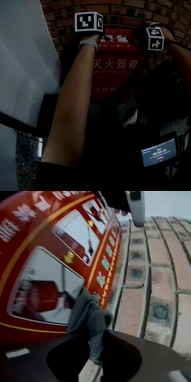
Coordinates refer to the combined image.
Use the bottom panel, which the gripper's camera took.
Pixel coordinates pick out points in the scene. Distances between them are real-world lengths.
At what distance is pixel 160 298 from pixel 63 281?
0.559 ft

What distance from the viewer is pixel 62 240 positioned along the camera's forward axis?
2.79 inches

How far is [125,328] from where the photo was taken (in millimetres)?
126

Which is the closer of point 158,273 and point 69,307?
point 69,307

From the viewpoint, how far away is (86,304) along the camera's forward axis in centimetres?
10.9

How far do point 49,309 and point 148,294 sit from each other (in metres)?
0.169

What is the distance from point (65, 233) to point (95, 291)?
0.088m

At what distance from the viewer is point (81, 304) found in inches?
4.19

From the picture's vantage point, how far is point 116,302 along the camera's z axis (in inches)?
6.34

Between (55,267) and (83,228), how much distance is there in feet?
0.243

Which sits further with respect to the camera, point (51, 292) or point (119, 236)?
point (119, 236)

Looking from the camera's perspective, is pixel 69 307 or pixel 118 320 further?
pixel 118 320

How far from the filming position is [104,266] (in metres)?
0.136

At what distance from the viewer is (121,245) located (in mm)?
240

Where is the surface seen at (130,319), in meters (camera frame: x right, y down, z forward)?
(0.069, 0.065, 0.130)

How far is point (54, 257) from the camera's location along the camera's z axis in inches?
2.58

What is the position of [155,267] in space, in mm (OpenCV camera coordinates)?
(145, -50, 148)
